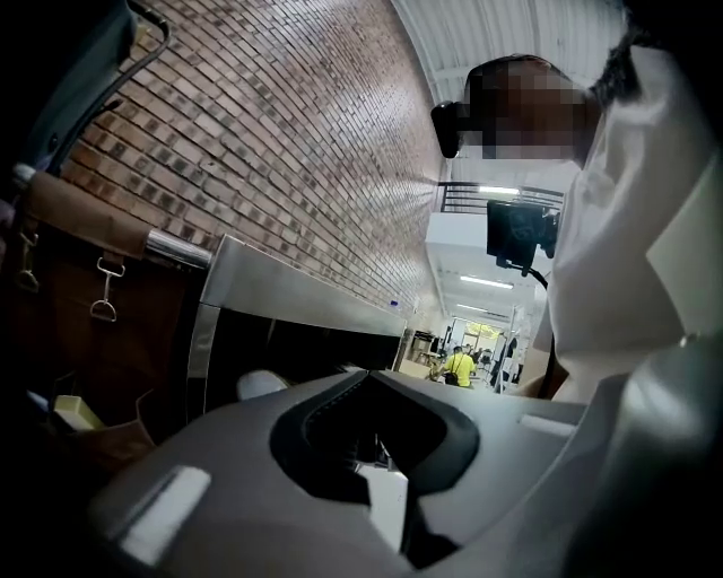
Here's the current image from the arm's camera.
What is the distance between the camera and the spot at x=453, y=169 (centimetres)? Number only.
378.5
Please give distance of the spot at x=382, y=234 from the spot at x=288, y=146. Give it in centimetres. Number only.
102.7
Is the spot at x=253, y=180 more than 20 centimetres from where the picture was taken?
Yes.
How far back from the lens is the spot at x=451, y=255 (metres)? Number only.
2.907
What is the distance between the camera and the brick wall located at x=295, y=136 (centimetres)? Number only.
61.2
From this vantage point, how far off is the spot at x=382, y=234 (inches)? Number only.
58.3
